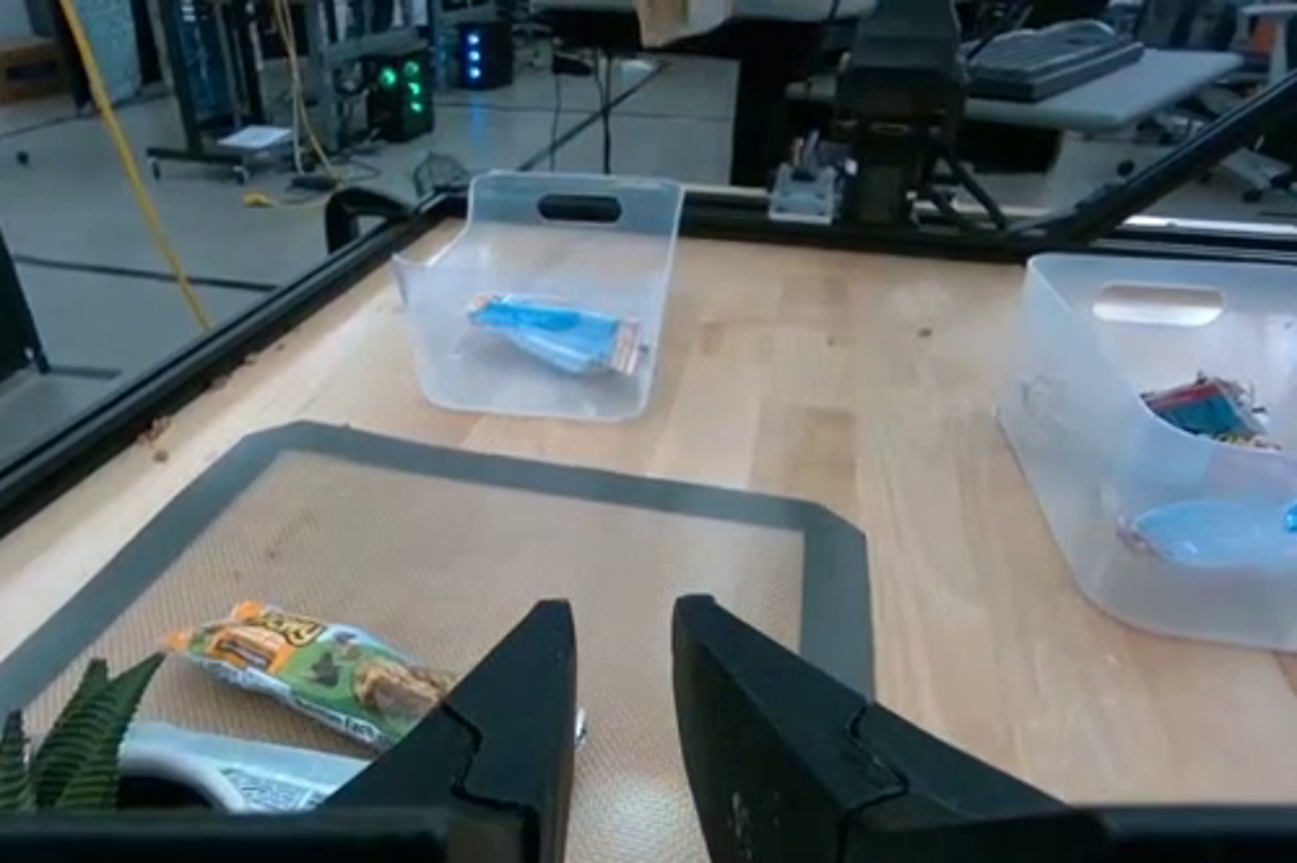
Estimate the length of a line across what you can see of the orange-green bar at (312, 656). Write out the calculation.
Real size ≈ 3.0 cm
Opposite edges: (290, 704), (328, 622)
Size in the image = √((328 − 290)² + (704 − 622)²) = 90 px
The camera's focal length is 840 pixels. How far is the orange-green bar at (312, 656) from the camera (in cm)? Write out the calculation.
Depth = focal length × real size ÷ size in the image = 840 × 3.0 ÷ 90 = 28.0 cm
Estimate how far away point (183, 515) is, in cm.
37.1
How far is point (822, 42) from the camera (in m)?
0.931
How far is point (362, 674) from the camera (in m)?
0.259
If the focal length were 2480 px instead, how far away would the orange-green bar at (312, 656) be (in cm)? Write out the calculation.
Depth = focal length × real size ÷ size in the image = 2480 × 3.0 ÷ 90 = 82.7 cm
